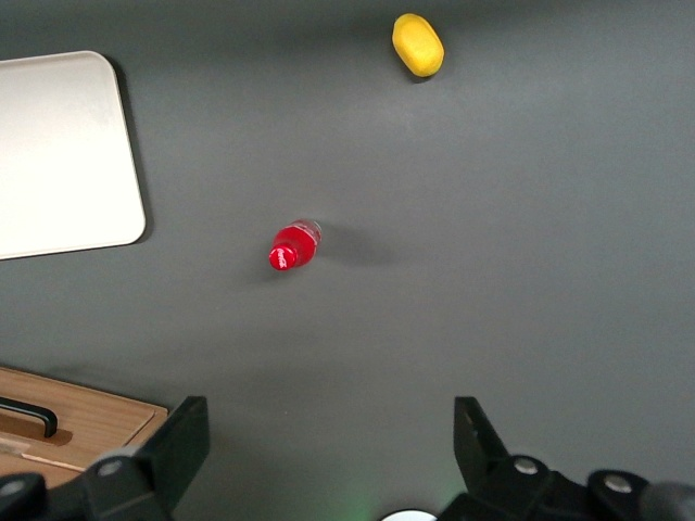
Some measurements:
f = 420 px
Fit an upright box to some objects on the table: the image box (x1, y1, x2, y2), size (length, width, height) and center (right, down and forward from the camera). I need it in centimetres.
red bottle: [269, 219, 321, 270]; [4.4, 3.9, 18.7]; [-5.9, -2.6, 52.6] cm

